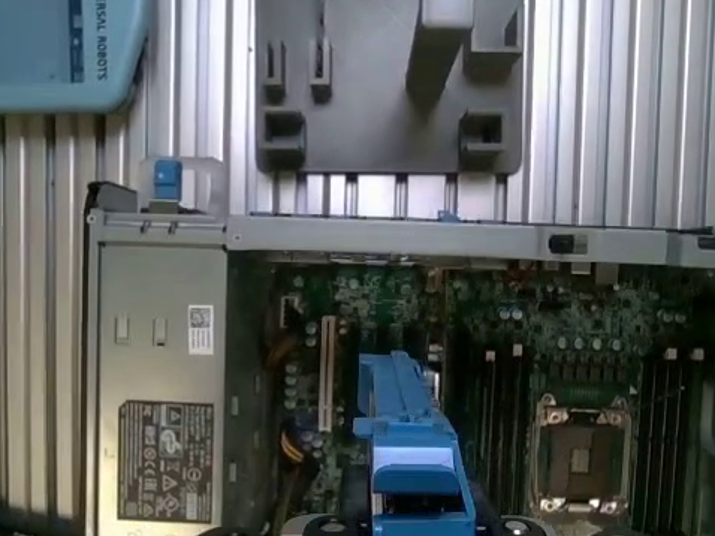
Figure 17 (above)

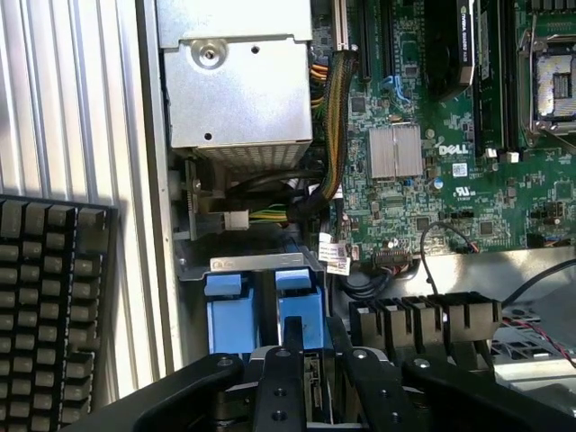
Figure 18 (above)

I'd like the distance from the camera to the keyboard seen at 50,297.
292 millimetres
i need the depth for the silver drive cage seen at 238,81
155 millimetres
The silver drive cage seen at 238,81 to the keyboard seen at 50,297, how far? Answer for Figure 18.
256 millimetres
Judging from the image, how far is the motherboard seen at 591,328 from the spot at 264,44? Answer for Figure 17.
332 millimetres
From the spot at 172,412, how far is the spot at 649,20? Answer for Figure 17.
449 millimetres
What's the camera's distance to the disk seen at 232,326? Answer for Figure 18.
169 millimetres
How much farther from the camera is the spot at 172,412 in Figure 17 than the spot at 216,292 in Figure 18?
140 millimetres
